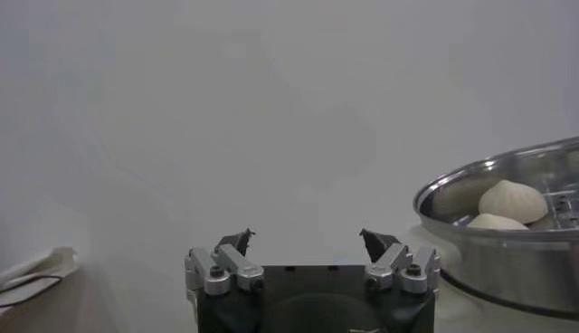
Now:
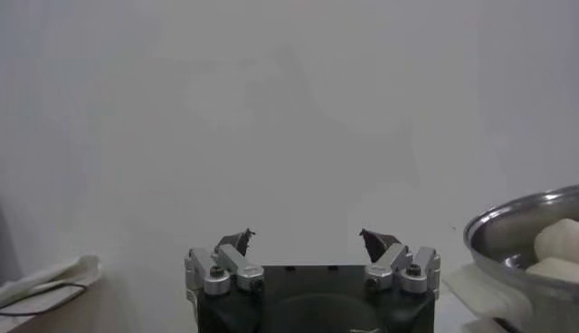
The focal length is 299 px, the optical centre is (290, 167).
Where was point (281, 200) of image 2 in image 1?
[253, 182]
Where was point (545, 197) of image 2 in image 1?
[485, 164]
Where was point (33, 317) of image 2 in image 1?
[10, 308]
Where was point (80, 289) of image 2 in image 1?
[57, 280]
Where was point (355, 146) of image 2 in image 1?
[322, 126]
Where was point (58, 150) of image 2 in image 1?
[22, 143]
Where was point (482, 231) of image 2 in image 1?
[432, 198]
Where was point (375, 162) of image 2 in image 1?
[341, 141]
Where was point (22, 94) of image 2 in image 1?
out of view
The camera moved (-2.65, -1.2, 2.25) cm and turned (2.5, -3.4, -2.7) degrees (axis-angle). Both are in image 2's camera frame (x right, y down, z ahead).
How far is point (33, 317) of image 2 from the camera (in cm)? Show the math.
Match in image 1: (10, 308)
Lens distortion: small
Without the rotation = (10, 308) rotated by (-2.5, 3.4, 2.7) degrees = (30, 304)
Parallax in y = 304 - 317 = -13 px
Pixels from centre = 304 - 167 = 137 px
Depth = (focal length × move down - pixels from centre × move ahead) / parallax = (299 × (-1.2) - 137 × 2.25) / (-13) = (-358.8 - 308.25) / (-13) = -667.05 / (-13) = 51.3 cm
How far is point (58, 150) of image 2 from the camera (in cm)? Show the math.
Match in image 1: (22, 143)
Lens distortion: small
Without the rotation = (22, 143) rotated by (-2.5, 3.4, 2.7) degrees = (54, 145)
Parallax in y = 145 - 150 = -5 px, too small to triangulate
Depth ≈ 65.3 cm
